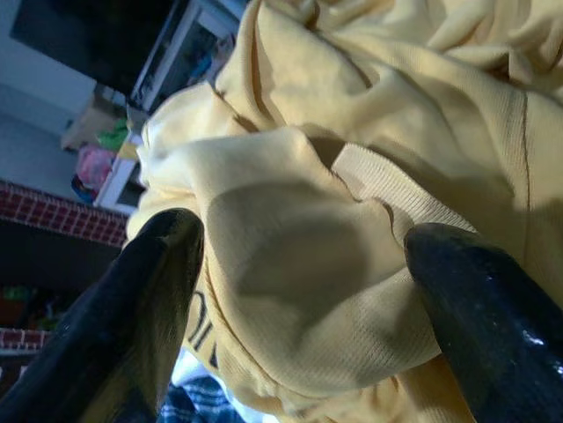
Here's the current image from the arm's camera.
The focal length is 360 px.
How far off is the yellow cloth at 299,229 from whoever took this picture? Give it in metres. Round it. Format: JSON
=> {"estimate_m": 0.11}
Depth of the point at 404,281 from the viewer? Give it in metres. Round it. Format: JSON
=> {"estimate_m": 0.10}
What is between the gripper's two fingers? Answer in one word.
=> Fabric
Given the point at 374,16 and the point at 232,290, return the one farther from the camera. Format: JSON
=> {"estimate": "point at 374,16"}
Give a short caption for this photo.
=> Gripper over crumpled yellow clothing
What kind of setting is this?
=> It looks like a cluttered indoor room.
